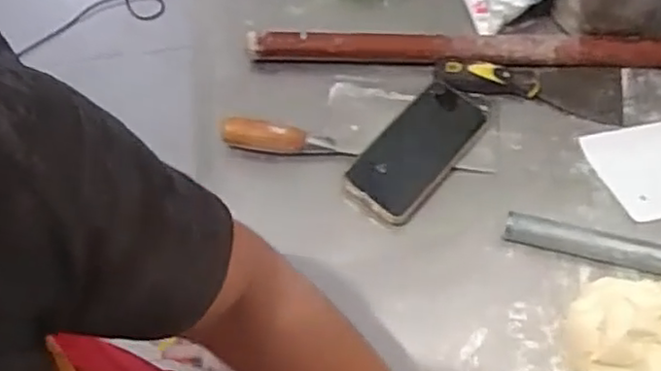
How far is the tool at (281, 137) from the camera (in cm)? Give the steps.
Edges: (220, 130), (358, 153)
True size across the view ≈ 14.4 cm
Size in the image = √((358 − 220)² + (153 − 130)²) = 140 px
Focal length ≈ 670 px
Distance = focal length × true size ÷ size in the image = 670 × 14.4 ÷ 140 = 68.9 cm
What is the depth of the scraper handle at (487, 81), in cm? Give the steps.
Edges: (433, 73), (540, 83)
True size across the view ≈ 11.6 cm
Size in the image = √((540 − 433)² + (83 − 73)²) = 107 px
Distance = focal length × true size ÷ size in the image = 670 × 11.6 ÷ 107 = 72.6 cm
